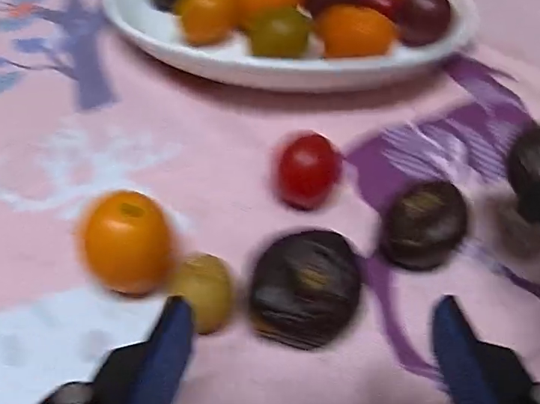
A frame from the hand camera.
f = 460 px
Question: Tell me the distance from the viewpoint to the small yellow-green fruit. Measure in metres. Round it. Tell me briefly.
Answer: The small yellow-green fruit is at a depth of 0.15m.

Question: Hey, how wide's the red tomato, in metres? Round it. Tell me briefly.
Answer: In reality, the red tomato is 0.03m wide.

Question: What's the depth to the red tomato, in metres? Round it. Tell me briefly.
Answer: The depth at the red tomato is 0.19m.

